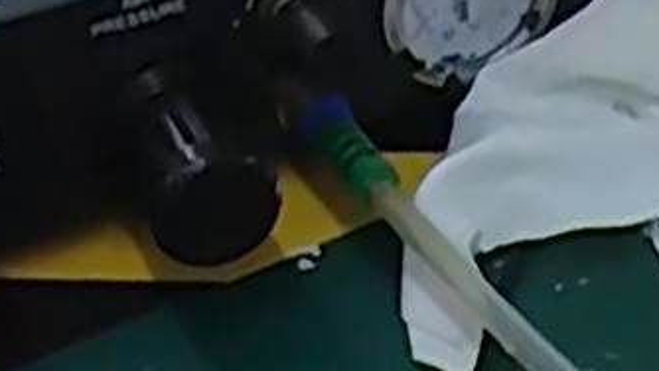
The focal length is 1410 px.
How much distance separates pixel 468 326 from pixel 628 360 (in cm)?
3.3

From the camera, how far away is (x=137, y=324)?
30.5 cm

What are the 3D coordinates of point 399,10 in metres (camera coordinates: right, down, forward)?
(0.016, -0.040, 0.326)

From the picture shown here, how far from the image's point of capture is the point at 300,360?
0.29 m

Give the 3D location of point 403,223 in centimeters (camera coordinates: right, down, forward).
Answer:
(1.6, 0.8, 29.7)

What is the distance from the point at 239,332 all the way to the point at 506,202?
0.207 feet

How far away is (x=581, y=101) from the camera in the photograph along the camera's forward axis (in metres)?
0.33

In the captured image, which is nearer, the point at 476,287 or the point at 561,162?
the point at 476,287

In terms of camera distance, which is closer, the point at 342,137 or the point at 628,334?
the point at 628,334

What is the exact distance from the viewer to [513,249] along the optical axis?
0.995 ft

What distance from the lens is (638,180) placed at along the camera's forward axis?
31.3 cm

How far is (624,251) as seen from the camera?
0.30 meters

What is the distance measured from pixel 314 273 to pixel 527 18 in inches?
3.27

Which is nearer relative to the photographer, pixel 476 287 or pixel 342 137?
pixel 476 287

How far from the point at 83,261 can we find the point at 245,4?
68 mm

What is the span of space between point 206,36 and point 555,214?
8.5cm

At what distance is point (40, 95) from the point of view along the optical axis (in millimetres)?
300

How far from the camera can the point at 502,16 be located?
0.34 meters

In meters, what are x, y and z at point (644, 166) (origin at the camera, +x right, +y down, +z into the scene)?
(0.072, -0.004, 0.316)

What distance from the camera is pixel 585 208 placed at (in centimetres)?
30.5

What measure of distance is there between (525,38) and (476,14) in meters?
0.01
